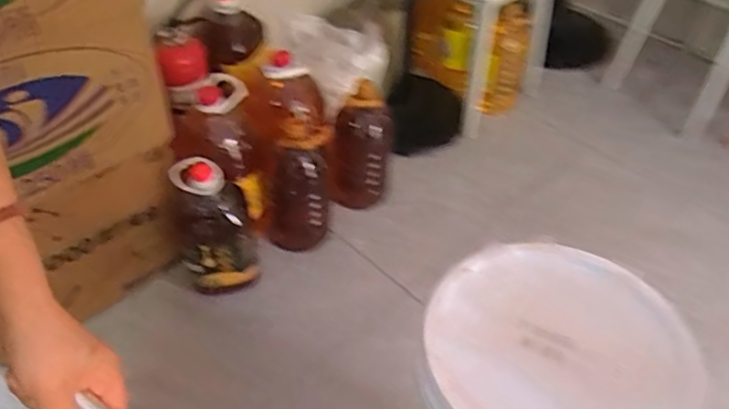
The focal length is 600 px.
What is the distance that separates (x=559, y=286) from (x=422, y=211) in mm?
989

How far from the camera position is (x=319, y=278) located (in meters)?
1.489

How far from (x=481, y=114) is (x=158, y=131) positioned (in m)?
1.090

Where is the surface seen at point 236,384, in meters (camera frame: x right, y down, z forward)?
(-0.281, 0.395, 1.309)

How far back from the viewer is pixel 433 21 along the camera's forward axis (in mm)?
2033

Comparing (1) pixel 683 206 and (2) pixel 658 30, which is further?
(2) pixel 658 30

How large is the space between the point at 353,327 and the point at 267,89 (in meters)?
0.616

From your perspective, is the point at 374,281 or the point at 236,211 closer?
the point at 236,211

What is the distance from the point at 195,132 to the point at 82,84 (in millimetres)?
374

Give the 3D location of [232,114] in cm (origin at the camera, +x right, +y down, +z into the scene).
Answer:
(-29.8, -20.3, 135.0)

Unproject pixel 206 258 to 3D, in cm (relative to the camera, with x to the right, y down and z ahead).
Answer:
(-35.1, 12.0, 132.1)

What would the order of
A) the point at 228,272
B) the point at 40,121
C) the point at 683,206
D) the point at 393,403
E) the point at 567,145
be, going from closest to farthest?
the point at 40,121 < the point at 393,403 < the point at 228,272 < the point at 683,206 < the point at 567,145

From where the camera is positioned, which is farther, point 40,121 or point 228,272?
point 228,272

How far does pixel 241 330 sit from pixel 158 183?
387 mm

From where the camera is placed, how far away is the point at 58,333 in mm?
455

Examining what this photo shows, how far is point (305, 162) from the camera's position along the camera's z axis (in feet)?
4.506

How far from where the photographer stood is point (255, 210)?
144.1 centimetres

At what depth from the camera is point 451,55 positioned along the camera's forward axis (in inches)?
80.02

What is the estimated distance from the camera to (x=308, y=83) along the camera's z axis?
149.3cm

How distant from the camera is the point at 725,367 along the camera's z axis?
138.6 cm

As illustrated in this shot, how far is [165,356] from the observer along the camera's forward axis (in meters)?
1.346

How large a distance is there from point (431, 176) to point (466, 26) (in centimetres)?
54.1

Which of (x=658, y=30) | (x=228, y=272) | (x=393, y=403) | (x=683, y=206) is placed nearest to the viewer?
(x=393, y=403)
